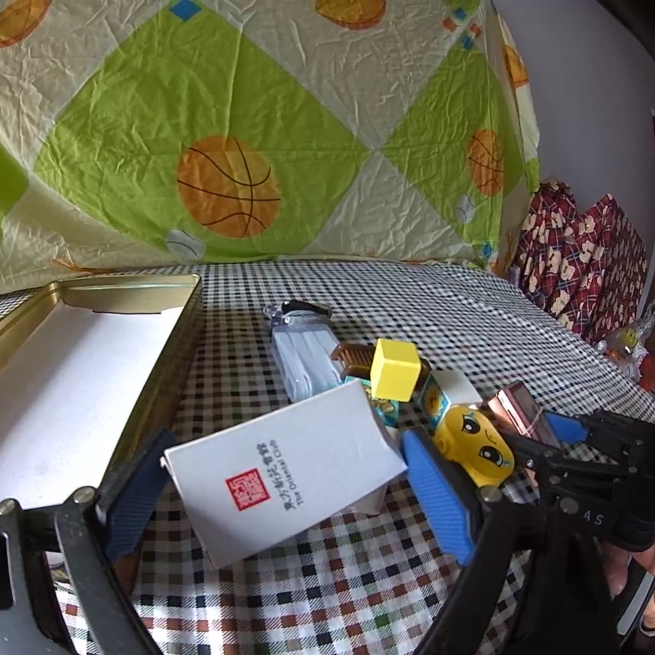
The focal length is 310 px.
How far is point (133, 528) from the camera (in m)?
0.07
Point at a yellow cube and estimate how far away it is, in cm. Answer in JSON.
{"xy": [396, 364], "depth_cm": 17.2}
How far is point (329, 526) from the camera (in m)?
0.14
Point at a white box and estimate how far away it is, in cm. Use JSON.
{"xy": [255, 483], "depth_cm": 8.8}
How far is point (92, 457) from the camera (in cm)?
15.5
